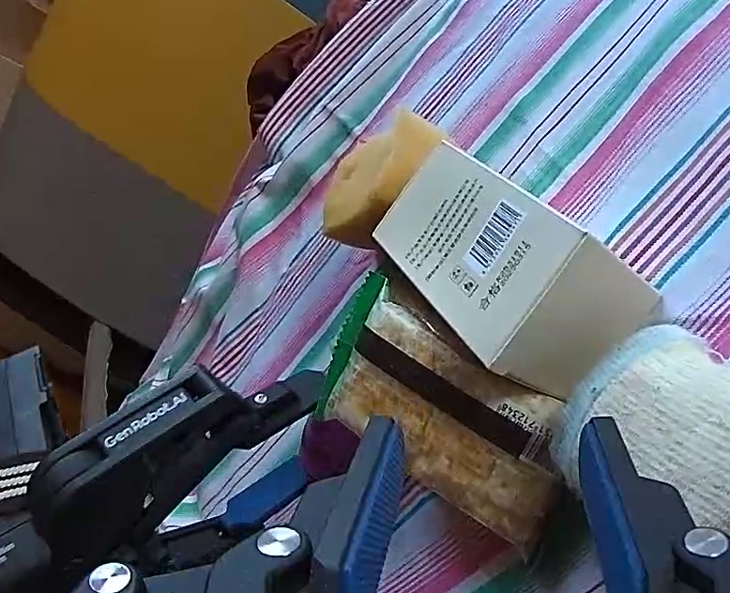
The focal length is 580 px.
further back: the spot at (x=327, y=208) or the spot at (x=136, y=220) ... spot at (x=136, y=220)
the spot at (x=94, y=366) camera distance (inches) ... 42.3
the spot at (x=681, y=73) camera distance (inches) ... 7.7
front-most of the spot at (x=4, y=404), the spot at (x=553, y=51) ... spot at (x=4, y=404)
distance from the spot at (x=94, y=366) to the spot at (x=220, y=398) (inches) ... 40.0
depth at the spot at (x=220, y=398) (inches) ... 7.8
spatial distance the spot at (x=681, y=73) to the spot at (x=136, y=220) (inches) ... 39.3
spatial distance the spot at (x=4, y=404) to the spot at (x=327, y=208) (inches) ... 7.4
